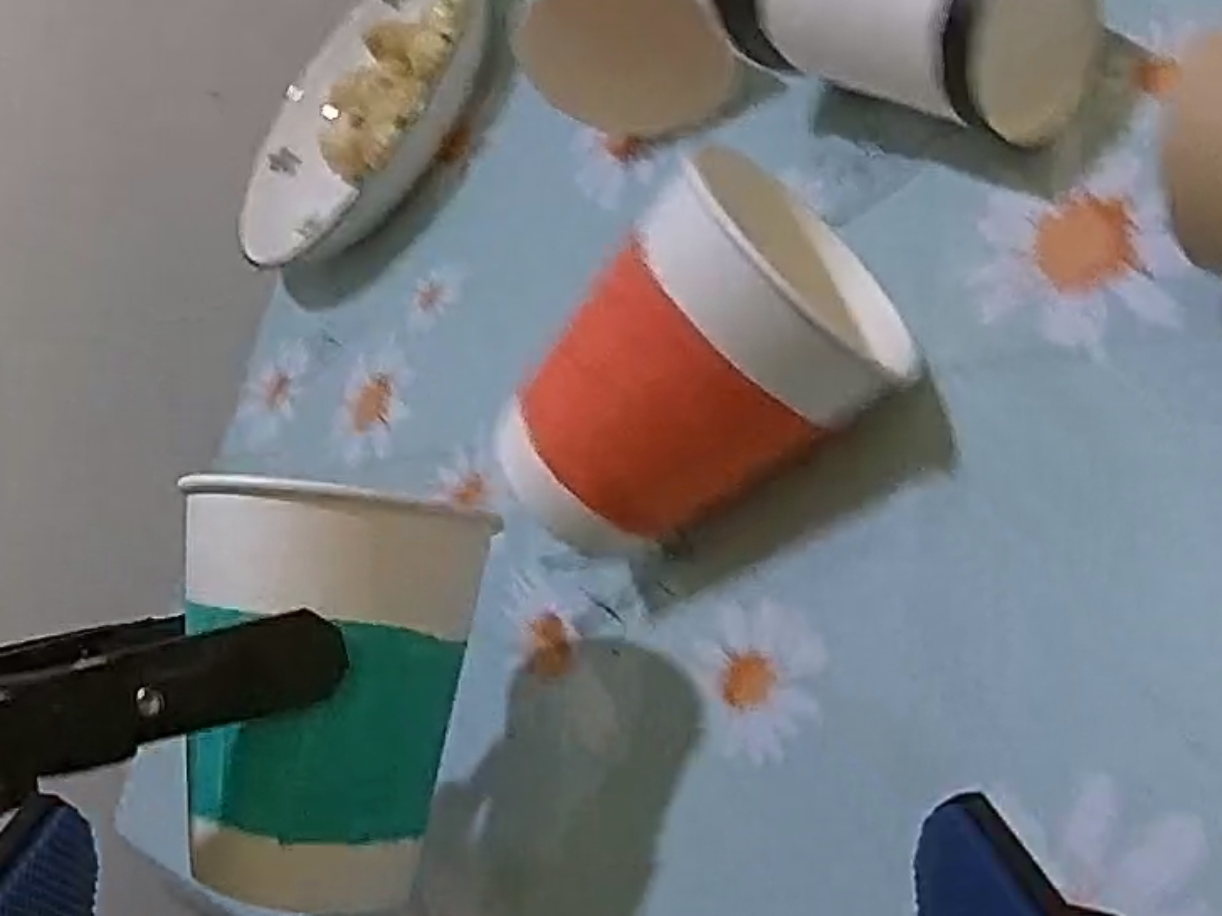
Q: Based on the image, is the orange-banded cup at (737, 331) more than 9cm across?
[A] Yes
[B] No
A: B
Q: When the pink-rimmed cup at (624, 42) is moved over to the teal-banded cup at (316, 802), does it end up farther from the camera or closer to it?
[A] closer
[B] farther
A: A
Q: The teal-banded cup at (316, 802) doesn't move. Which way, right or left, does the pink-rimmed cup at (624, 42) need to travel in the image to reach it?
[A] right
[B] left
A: B
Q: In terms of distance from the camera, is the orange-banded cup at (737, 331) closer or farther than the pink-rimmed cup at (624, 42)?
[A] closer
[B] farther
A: A
